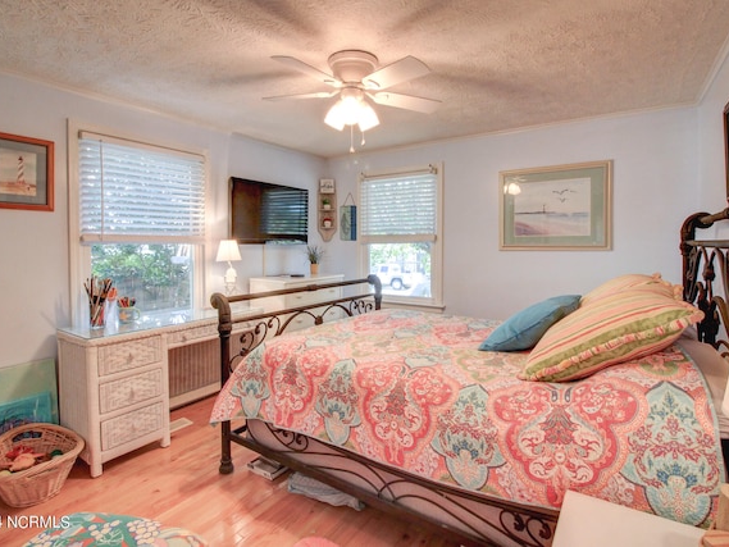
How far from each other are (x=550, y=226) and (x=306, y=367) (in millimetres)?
2692

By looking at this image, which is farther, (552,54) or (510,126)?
(510,126)

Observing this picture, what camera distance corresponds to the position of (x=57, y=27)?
1975 mm

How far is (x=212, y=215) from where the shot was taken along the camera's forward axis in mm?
3641

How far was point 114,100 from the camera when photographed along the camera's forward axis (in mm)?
2921

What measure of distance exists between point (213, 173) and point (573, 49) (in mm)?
2925

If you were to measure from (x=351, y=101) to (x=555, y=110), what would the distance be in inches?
73.1

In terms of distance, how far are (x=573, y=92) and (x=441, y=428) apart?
257cm

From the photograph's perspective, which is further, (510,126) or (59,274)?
(510,126)

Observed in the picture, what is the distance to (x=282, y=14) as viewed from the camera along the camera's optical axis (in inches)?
73.4

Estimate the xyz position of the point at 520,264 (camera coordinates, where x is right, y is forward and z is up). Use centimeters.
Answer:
(145, 374, 8)

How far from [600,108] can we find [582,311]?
7.49 ft

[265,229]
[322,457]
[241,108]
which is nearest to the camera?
[322,457]

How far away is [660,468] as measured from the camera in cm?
115

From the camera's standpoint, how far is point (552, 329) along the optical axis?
5.61ft

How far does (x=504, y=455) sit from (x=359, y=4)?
1918 millimetres

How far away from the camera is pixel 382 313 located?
2974 mm

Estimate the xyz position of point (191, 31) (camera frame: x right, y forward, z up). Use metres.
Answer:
(-0.86, 2.01, 1.20)

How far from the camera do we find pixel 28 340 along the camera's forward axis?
2580 millimetres

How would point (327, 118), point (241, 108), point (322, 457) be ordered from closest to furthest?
point (322, 457) < point (327, 118) < point (241, 108)

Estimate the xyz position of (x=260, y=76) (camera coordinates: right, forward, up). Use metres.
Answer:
(-0.65, 2.53, 1.23)

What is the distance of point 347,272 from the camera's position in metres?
4.80

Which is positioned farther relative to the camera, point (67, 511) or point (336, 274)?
point (336, 274)
